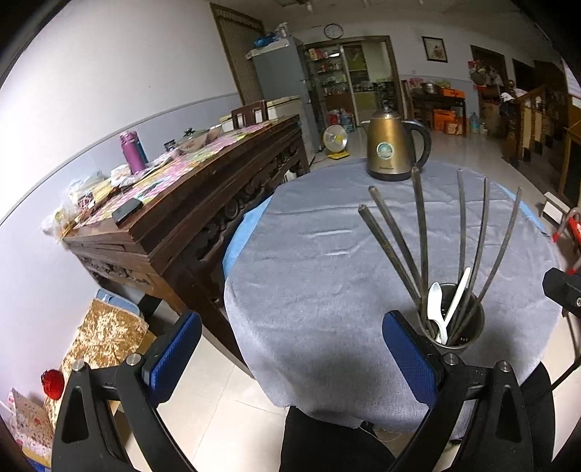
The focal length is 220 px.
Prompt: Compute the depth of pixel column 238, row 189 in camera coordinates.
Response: 0.585 metres.

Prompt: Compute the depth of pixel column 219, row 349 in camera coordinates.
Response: 0.587 metres.

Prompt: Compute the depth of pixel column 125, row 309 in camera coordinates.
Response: 0.746 metres.

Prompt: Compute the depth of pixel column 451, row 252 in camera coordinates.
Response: 0.346 metres.

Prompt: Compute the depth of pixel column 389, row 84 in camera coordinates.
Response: 3.399 metres.

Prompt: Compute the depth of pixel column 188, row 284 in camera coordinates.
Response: 0.434 metres.

